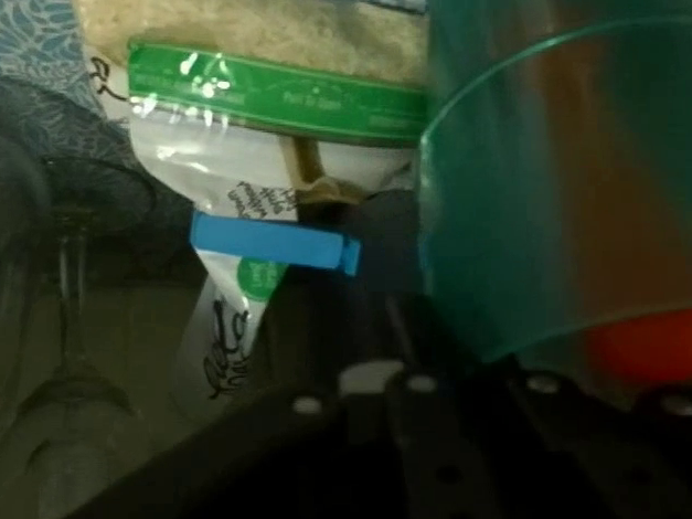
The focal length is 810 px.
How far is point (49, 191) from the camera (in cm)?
28.7
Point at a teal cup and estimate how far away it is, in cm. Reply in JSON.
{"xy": [655, 246], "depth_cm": 12.6}
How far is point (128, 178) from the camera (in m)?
0.348
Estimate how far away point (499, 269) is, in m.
0.141
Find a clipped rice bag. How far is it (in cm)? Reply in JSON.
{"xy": [257, 78], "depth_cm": 24.3}
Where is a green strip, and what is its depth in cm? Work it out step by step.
Location: (306, 103)
Edge pixels: (269, 128), (281, 64)
Apparent span = √((281 - 269)² + (128 - 64)²) = 65 px
Real span ≈ 1.9 cm
Distance from the camera = focal length · real span / apparent span = 810 · 1.9 / 65 = 23.7 cm
